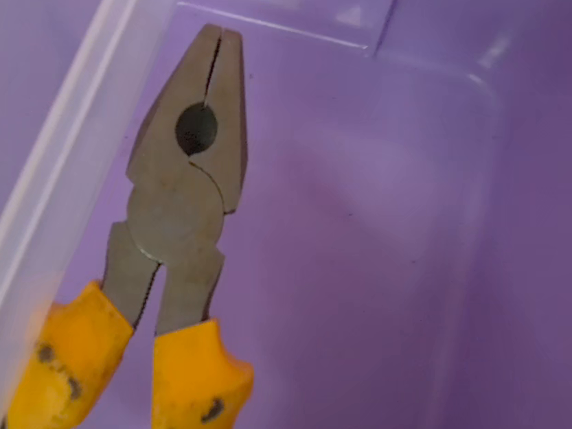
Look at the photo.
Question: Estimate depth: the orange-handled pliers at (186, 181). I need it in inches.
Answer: about 3.6 in

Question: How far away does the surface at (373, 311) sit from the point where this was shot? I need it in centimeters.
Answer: about 15.7 cm

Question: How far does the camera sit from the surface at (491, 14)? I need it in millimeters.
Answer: about 158 mm

